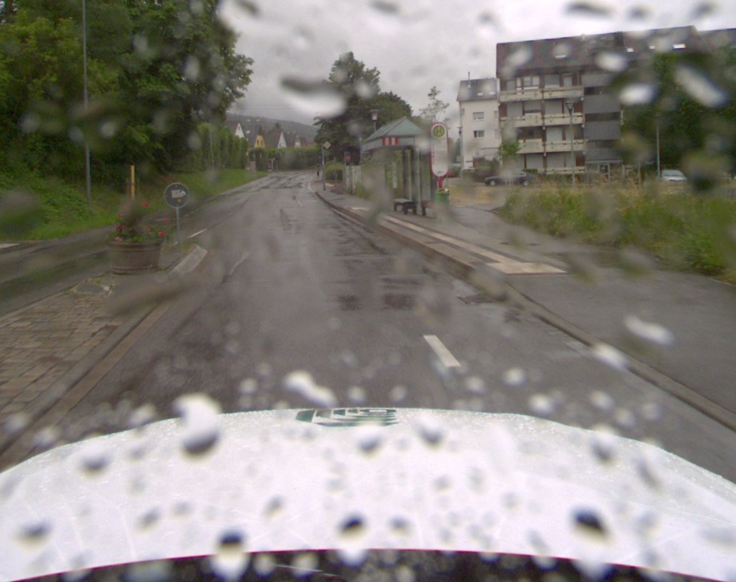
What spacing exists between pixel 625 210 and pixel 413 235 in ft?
14.0

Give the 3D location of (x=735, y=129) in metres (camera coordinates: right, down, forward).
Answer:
(30.51, -13.31, 51.22)

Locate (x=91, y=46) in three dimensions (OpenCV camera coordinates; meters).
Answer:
(-11.22, -9.64, 23.07)

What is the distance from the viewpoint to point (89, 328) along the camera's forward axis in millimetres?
6245

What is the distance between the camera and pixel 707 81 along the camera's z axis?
5249 cm

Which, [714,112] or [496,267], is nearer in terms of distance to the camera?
[496,267]

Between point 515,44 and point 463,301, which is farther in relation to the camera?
point 515,44

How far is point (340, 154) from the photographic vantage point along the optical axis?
7063cm

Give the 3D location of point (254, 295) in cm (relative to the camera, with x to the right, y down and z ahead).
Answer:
(-148, 3, 808)

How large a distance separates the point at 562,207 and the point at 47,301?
457 inches

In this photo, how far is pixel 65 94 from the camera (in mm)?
23756

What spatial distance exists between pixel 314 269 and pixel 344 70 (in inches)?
2388

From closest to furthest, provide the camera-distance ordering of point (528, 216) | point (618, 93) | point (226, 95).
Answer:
point (528, 216) → point (226, 95) → point (618, 93)

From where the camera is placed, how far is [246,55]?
122 ft

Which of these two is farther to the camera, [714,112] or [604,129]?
[604,129]

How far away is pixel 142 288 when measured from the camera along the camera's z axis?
823 centimetres

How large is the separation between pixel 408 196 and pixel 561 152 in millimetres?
45310

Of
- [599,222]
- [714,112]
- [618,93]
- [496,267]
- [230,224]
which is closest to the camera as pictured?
[496,267]

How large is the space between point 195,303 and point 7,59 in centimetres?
1789

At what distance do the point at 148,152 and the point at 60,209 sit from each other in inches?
495

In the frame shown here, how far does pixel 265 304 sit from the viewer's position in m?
7.45

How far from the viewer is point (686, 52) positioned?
5256cm

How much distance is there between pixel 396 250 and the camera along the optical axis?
40.5 ft
